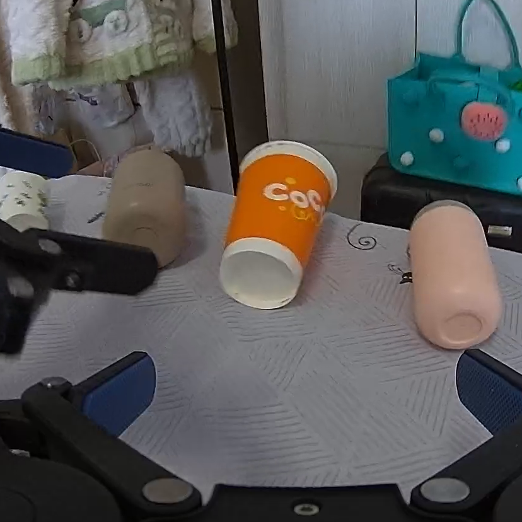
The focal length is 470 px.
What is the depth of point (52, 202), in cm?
51.7
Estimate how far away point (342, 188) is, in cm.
113.5
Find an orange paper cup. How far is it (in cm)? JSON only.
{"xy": [286, 189], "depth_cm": 36.7}
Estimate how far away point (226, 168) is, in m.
1.347
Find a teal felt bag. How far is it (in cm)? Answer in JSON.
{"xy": [468, 123], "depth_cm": 73.7}
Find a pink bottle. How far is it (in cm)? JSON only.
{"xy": [458, 300], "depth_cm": 28.5}
